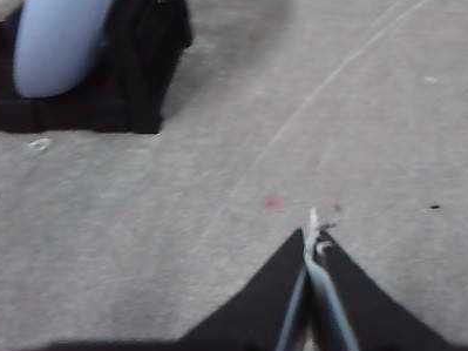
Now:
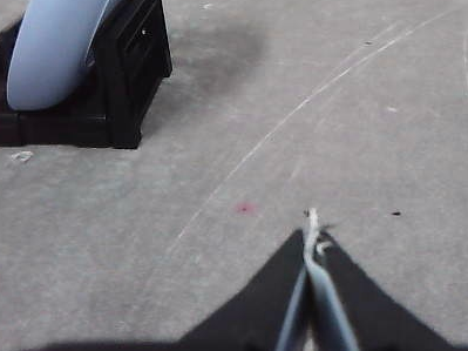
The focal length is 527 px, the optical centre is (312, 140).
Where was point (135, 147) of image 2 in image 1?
[156, 131]
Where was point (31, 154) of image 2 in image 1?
[49, 142]
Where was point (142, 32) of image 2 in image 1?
[158, 1]
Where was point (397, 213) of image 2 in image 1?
[435, 206]
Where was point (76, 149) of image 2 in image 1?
[95, 135]
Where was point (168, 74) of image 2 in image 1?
[188, 44]
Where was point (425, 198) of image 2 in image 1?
[467, 188]
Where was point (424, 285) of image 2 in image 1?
[465, 294]
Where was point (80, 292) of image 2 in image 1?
[102, 302]
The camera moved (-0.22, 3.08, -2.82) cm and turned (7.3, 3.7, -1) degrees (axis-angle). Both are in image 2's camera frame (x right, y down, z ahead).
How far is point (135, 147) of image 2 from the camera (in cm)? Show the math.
In image 1: (156, 131)
Lens distortion: small
With the camera's turn undone = (156, 131) rotated by (-7.3, -3.7, 1) degrees = (117, 196)
Shift in y = 196 - 147 = 49 px
Pixels from centre = 196 - 140 = 56 px
Depth = (focal length * move down - pixels from centre * move ahead) / shift = (527 * 3.08 - 56 * (-2.82)) / 49 = (1623.16 - (-157.92)) / 49 = 1781.08 / 49 = 36.3 cm
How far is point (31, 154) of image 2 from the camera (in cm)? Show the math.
In image 1: (49, 142)
Lens distortion: small
With the camera's turn undone = (49, 142) rotated by (-7.3, -3.7, 1) degrees = (2, 206)
Shift in y = 206 - 154 = 52 px
Pixels from centre = 206 - 140 = 66 px
Depth = (focal length * move down - pixels from centre * move ahead) / shift = (527 * 3.08 - 66 * (-2.82)) / 52 = (1623.16 - (-186.12)) / 52 = 1809.28 / 52 = 34.8 cm
